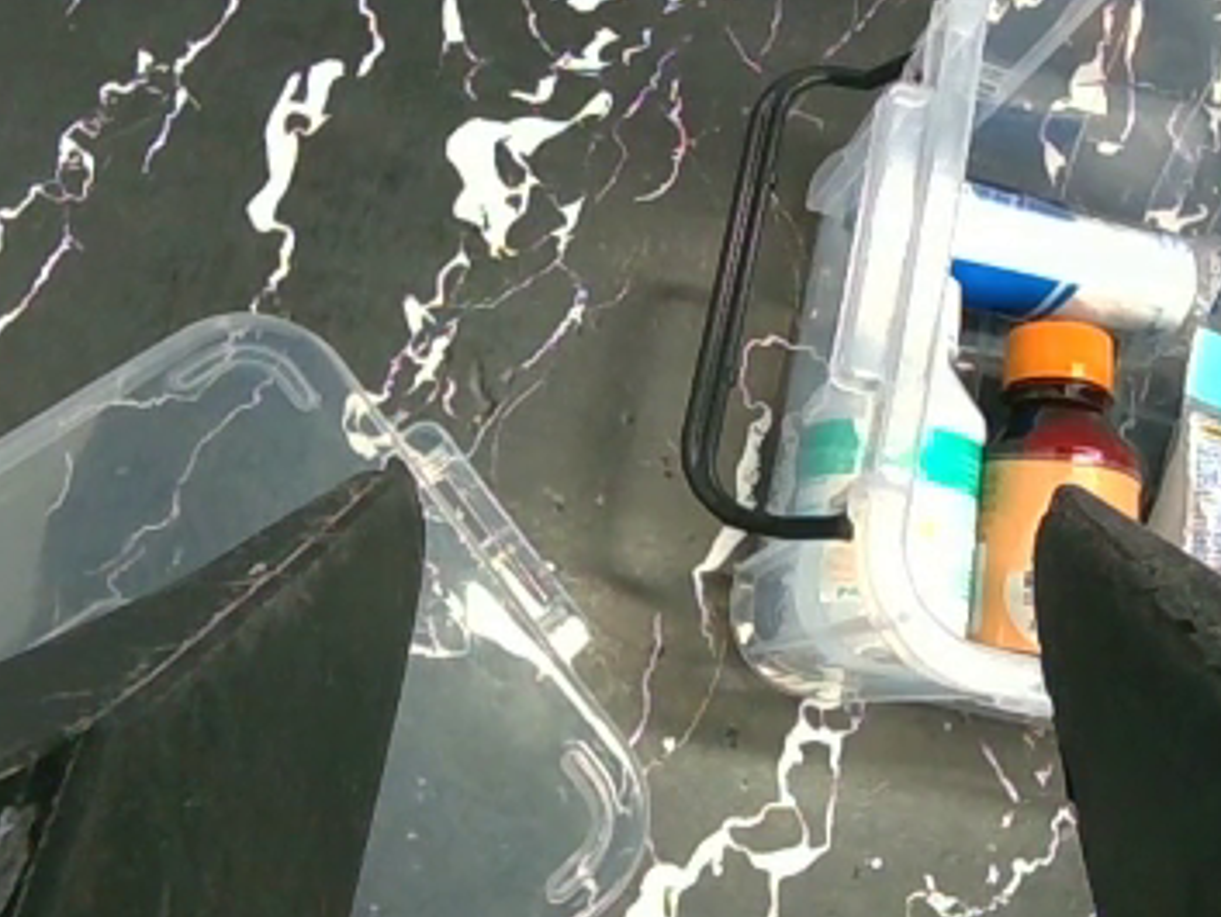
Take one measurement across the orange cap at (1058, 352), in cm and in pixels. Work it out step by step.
True size ≈ 2.7 cm
Edges: (1009, 349), (1112, 356)
Size in pixels = sqrt((1112 - 1009)^2 + (356 - 349)^2) = 103 px
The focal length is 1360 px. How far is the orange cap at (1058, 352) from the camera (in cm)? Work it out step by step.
Distance = focal length * true size / size in pixels = 1360 * 2.7 / 103 = 35.7 cm
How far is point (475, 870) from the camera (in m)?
0.319
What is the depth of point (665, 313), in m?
0.370
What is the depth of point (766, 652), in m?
0.334
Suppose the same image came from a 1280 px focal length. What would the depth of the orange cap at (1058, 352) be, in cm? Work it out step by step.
Distance = focal length * true size / size in pixels = 1280 * 2.7 / 103 = 33.6 cm
